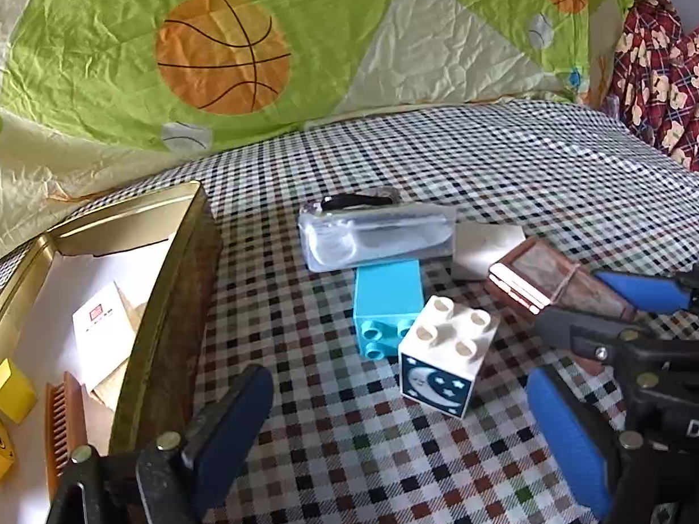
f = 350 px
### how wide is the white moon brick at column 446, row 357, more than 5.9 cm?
nope

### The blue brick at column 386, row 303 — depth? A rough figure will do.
about 15 cm

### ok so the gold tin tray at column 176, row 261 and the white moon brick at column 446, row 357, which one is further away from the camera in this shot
the gold tin tray

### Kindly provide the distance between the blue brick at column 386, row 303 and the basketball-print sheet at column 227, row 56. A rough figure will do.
about 34 cm

